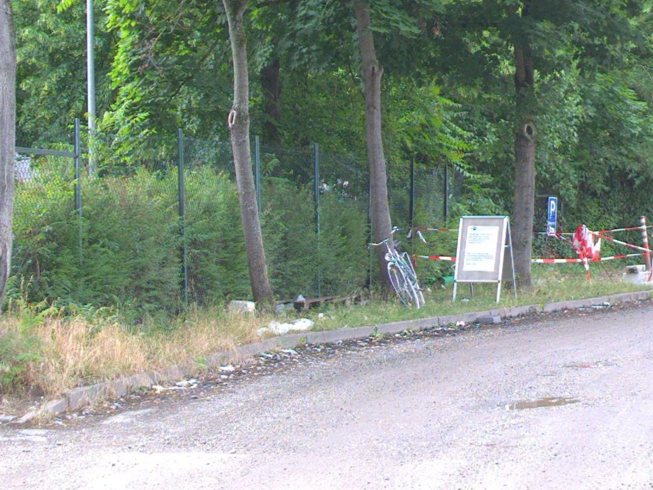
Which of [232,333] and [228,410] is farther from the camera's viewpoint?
[232,333]

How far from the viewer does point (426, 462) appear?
39.2 ft

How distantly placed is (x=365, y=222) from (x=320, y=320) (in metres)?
6.33

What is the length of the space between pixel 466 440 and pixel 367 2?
39.6 ft

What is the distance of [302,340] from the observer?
1995 centimetres

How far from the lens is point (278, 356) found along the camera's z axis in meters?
19.0

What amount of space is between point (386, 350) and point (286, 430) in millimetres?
6067

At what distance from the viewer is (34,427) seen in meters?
13.5

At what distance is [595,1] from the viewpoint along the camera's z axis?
2596 cm

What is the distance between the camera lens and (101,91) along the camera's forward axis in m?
29.7

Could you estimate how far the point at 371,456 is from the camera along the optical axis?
1225 centimetres

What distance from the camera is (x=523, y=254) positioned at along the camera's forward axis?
2631 centimetres

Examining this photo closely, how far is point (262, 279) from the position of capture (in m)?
22.6

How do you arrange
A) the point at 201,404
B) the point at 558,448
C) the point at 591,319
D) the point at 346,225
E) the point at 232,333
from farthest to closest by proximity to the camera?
the point at 346,225 → the point at 591,319 → the point at 232,333 → the point at 201,404 → the point at 558,448

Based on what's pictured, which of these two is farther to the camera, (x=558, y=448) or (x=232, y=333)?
(x=232, y=333)

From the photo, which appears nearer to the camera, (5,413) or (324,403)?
(5,413)

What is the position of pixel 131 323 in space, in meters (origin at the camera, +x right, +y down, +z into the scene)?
(-1.57, 0.63, 16.52)

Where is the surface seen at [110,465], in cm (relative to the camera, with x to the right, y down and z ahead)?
(-125, 127, 1191)

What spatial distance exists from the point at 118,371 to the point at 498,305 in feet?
32.7

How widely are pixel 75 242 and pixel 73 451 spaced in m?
5.09

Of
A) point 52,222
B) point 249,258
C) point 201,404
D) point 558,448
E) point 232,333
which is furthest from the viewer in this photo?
point 249,258

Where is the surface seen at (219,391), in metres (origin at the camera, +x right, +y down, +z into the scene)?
(-0.83, 1.14, 16.05)

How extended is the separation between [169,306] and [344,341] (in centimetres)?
208
